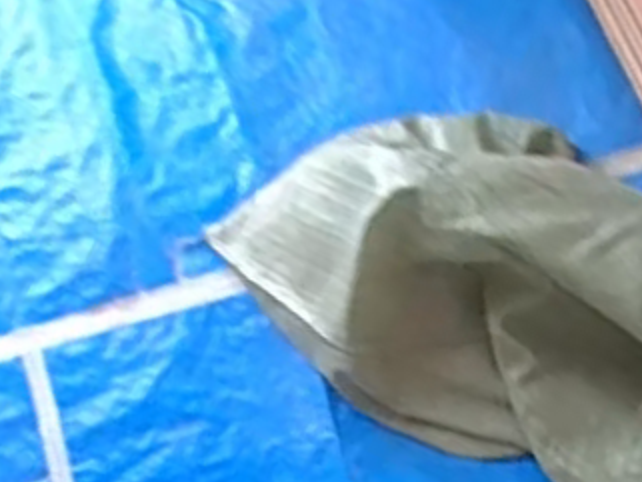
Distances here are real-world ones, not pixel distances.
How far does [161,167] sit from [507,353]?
51.4 cm

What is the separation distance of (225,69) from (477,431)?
595mm

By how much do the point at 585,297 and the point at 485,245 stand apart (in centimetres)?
12.2

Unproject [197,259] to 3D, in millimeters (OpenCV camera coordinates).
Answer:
(-153, 23, 1528)

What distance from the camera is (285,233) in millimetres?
1448

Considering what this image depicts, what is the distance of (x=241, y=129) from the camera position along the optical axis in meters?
1.595

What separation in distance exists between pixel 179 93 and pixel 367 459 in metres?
0.551

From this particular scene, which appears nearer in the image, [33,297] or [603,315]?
[603,315]

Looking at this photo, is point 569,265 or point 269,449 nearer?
point 569,265

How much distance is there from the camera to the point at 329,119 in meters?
1.591

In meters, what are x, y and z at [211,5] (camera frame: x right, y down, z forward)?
(-0.148, -0.322, 1.669)

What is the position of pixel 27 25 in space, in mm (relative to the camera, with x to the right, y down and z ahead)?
(-390, -289, 1667)

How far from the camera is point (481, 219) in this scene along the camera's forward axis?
4.237 feet

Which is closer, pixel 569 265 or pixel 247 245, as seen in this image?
pixel 569 265

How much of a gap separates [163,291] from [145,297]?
0.076 feet

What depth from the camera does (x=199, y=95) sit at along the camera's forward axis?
161.4 centimetres

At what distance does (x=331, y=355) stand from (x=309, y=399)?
0.256 feet

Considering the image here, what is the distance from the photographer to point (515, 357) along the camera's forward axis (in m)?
1.377

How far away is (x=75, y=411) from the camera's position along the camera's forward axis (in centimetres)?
146.6

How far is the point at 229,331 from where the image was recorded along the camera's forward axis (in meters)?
1.482

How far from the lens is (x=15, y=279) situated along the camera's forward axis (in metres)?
1.543
